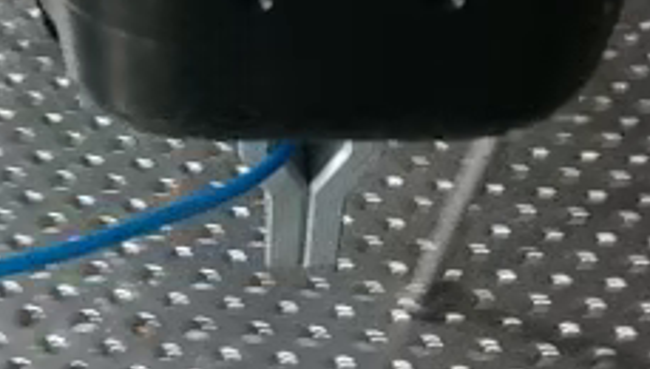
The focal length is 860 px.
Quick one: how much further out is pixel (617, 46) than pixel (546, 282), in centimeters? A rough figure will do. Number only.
7

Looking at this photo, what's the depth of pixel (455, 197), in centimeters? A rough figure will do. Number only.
27

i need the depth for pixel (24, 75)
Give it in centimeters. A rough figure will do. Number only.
36

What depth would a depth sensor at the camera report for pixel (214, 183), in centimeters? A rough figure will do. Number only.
34

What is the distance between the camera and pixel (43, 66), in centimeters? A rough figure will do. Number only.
36

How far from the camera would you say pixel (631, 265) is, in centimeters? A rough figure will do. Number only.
34

